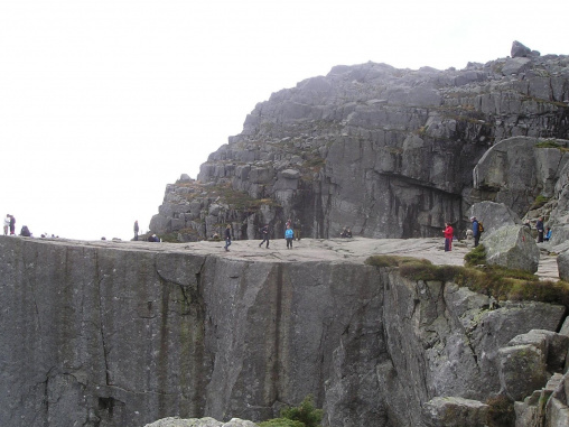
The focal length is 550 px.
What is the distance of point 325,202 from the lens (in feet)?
207

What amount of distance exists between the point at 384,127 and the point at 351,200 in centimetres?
1048

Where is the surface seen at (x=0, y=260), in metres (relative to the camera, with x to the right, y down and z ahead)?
(-15.15, 2.51, 29.09)

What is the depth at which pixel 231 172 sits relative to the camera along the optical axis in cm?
7175

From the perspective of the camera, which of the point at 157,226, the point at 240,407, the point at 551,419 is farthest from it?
the point at 157,226

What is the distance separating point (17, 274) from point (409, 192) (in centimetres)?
4432

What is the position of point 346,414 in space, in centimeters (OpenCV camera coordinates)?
(285, 919, 2520)

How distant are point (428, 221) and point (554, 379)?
51.1 meters

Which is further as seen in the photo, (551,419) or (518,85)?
(518,85)

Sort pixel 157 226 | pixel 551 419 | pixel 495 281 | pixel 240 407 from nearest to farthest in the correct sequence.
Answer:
1. pixel 551 419
2. pixel 495 281
3. pixel 240 407
4. pixel 157 226

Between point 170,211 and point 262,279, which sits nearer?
point 262,279

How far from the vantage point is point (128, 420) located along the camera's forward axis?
2852cm

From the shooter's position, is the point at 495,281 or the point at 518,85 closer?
the point at 495,281

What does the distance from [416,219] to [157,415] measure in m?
41.3

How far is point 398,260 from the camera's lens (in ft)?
82.6

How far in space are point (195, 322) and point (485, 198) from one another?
32409mm

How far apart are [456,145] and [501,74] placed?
23.4 m

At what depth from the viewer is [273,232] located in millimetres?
60005

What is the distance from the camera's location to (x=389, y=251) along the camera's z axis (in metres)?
30.0

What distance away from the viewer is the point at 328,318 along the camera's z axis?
86.8 ft

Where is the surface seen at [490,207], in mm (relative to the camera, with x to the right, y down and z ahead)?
(11350, -312, 30226)

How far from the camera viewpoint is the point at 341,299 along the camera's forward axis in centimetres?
2631

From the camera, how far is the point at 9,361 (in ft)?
95.4
